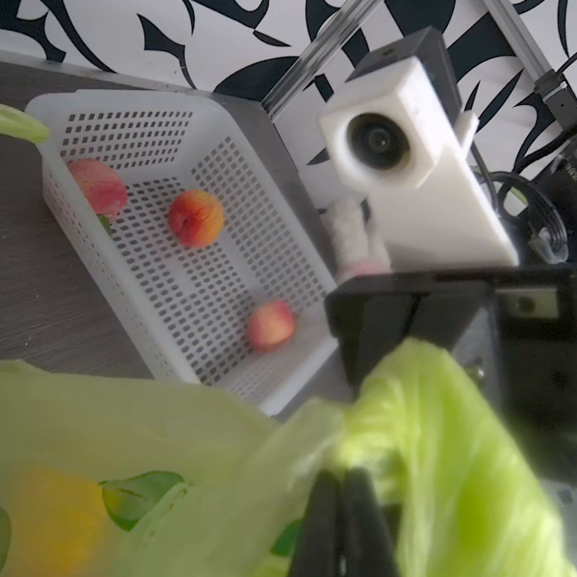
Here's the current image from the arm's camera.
Horizontal centring requires the peach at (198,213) to move toward the right.
To get the peach at (198,213) to the position of the white basket at (182,295), move it in camera terms 0.02 m left, 0.10 m down and 0.00 m back.
